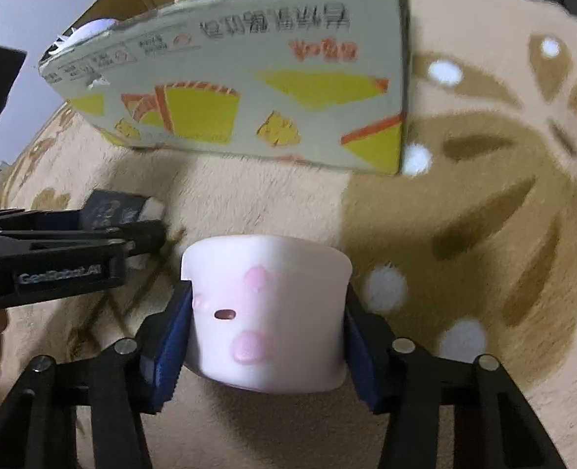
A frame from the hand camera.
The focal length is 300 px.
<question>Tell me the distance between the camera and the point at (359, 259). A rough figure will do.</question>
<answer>Its depth is about 146 millimetres.</answer>
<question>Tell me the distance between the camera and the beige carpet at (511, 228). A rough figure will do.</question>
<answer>Its depth is about 125 millimetres.</answer>
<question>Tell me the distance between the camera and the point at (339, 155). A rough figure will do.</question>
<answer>Its depth is about 156 millimetres.</answer>
